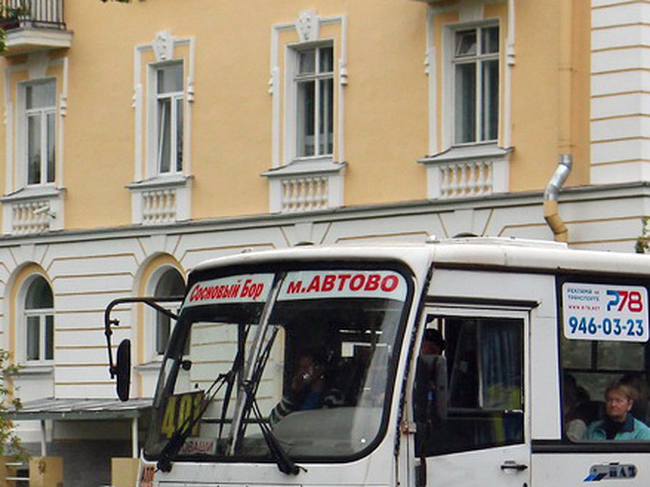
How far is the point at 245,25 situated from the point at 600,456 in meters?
25.0

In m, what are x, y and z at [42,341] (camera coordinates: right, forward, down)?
(-5.19, 43.65, 1.81)

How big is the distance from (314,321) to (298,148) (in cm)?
2417

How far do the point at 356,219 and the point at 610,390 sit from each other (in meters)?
21.8

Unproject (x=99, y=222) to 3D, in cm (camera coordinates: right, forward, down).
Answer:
(-399, 4215, -36)

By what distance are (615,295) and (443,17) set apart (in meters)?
21.1

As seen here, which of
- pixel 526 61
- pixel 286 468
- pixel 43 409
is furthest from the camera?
pixel 43 409

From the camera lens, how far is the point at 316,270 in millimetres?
15074

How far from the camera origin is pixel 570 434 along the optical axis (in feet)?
50.6

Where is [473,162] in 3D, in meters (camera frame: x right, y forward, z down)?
(2.26, 35.73, -1.24)

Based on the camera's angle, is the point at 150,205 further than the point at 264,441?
Yes

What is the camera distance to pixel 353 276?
14875 millimetres

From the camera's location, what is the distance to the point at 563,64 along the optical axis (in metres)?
34.6

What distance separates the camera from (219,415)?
15.0 m

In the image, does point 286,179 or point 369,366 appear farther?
point 286,179

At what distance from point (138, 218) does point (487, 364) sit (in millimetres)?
26684

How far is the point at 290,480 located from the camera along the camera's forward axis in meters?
14.5

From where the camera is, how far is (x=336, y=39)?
38.3 meters

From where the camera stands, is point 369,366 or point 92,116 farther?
point 92,116

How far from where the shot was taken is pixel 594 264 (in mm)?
15637

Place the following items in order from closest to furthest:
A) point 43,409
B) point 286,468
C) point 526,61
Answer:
1. point 286,468
2. point 526,61
3. point 43,409

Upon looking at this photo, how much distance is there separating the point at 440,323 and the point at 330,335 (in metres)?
0.70

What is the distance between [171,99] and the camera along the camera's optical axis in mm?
41262
